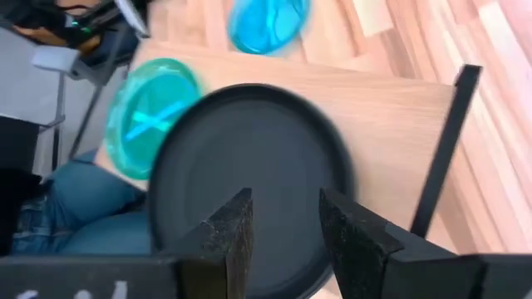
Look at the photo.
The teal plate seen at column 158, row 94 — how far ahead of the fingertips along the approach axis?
Close to 25.3 centimeters.
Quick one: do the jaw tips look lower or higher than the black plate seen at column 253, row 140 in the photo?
The jaw tips are lower in the photo.
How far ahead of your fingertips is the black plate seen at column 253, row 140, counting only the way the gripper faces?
15.7 centimeters forward.
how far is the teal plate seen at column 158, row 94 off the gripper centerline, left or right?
14.6 centimeters to the left, roughly.
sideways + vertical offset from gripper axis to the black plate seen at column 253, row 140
It's 2.1 centimeters to the left and 2.8 centimeters down.
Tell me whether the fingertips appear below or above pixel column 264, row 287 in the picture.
The fingertips appear above pixel column 264, row 287 in the picture.
